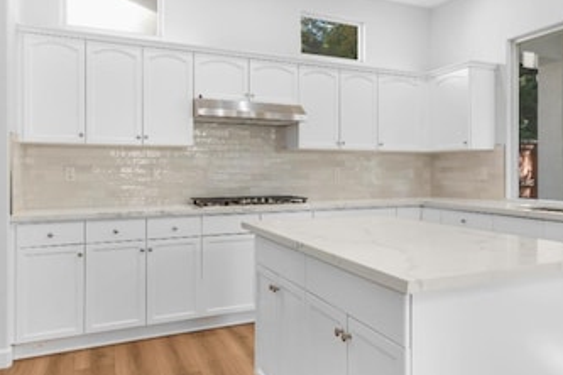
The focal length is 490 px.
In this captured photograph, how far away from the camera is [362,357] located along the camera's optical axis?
60.4 inches

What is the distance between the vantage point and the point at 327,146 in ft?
14.8

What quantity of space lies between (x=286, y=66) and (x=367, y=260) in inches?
123

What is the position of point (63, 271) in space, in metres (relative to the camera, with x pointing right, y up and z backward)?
(-1.42, -0.55, -3.43)

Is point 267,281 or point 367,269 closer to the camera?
point 367,269

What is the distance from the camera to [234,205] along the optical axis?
396 centimetres

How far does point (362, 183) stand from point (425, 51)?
1687mm

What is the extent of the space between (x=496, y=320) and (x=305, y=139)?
315 centimetres

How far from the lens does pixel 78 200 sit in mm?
3975

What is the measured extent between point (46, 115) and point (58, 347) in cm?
159

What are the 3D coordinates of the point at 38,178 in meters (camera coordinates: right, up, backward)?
(-1.80, 0.07, -3.87)

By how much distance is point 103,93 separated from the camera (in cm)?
377

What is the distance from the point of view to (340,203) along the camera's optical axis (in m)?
4.28

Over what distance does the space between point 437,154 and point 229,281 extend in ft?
9.22

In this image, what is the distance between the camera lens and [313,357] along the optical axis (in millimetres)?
1908

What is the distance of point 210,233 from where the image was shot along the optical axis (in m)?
3.78

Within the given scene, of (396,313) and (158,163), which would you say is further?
(158,163)

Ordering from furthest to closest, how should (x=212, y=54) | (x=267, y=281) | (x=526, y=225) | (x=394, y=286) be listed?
(x=212, y=54) > (x=526, y=225) > (x=267, y=281) > (x=394, y=286)

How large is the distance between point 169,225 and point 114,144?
756mm

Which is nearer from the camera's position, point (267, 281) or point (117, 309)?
point (267, 281)

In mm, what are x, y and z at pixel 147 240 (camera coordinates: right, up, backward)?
(-932, -376, -3613)

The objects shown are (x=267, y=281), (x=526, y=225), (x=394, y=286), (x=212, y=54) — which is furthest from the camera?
(x=212, y=54)

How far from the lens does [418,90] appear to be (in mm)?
4897
